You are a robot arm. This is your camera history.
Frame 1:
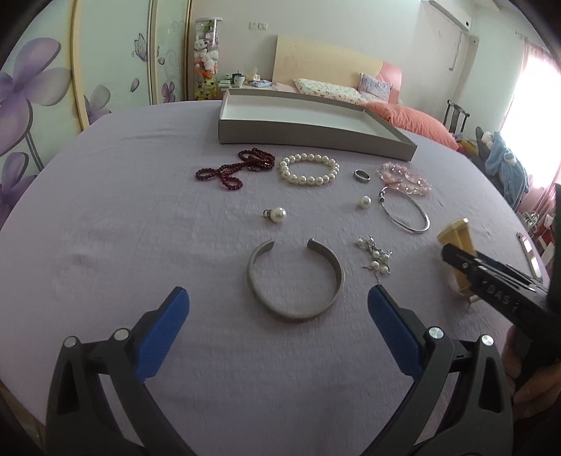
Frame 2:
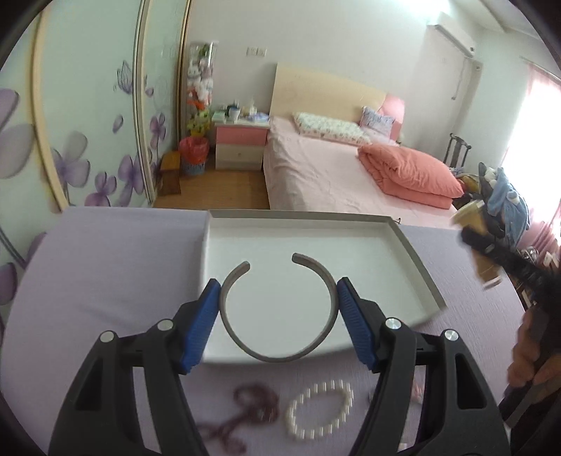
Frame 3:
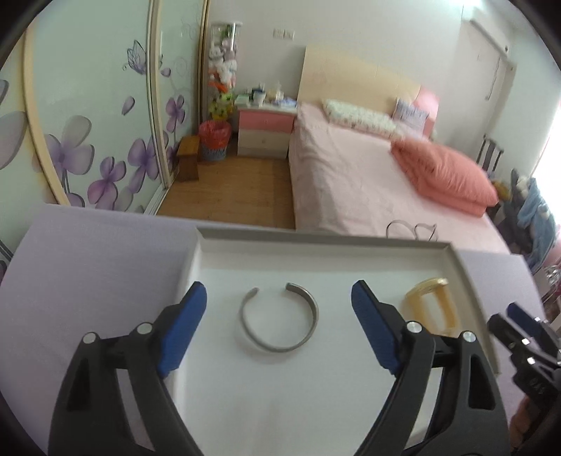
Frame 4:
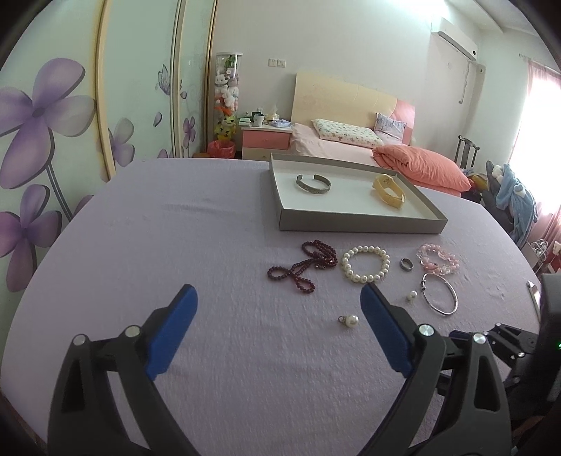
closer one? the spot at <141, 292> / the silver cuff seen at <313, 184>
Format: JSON {"value": "spot at <141, 292>"}
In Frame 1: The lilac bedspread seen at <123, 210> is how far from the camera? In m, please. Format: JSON {"value_m": 0.165}
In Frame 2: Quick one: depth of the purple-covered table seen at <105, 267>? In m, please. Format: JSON {"value_m": 0.228}
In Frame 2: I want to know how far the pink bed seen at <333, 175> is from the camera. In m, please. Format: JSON {"value_m": 1.203}
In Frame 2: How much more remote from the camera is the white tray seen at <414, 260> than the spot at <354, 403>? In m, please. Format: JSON {"value_m": 0.145}
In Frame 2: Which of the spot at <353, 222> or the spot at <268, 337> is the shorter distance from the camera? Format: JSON {"value": "spot at <268, 337>"}
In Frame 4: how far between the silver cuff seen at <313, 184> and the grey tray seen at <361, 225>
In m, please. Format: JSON {"value_m": 0.144}
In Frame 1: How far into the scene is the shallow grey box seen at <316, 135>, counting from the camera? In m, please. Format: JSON {"value_m": 0.272}
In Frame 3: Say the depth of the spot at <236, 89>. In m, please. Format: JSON {"value_m": 1.626}
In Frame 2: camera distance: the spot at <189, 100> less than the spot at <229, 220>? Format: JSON {"value": false}
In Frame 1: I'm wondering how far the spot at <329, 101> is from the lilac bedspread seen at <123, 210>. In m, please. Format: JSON {"value_m": 0.458}
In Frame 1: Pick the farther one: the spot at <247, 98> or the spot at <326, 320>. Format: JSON {"value": "spot at <247, 98>"}
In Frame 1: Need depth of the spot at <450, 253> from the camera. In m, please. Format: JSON {"value_m": 0.158}
